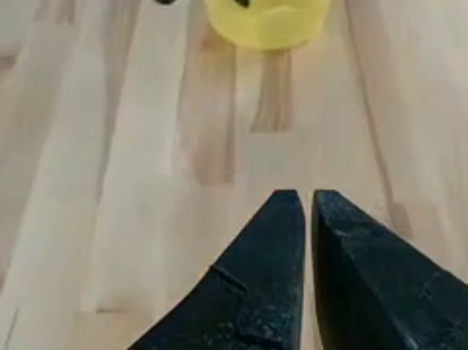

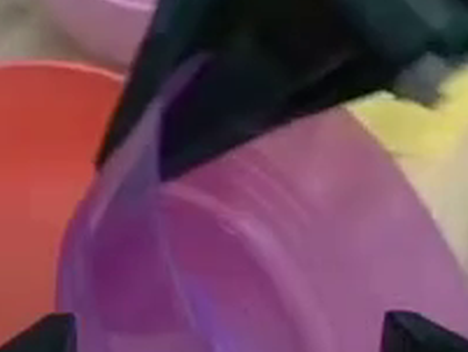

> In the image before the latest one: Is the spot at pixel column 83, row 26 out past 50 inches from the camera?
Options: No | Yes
No
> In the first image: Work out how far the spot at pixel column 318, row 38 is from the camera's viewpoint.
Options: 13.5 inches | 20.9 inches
20.9 inches
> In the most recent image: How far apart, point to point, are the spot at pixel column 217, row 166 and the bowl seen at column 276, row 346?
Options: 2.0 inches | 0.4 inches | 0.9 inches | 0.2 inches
2.0 inches
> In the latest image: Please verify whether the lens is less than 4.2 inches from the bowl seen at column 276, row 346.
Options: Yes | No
No
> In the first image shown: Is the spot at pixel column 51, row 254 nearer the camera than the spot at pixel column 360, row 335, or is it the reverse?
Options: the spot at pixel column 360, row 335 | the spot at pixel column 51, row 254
the spot at pixel column 360, row 335
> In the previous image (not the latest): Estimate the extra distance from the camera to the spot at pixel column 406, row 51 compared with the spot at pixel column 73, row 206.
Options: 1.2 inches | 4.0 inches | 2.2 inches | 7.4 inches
4.0 inches
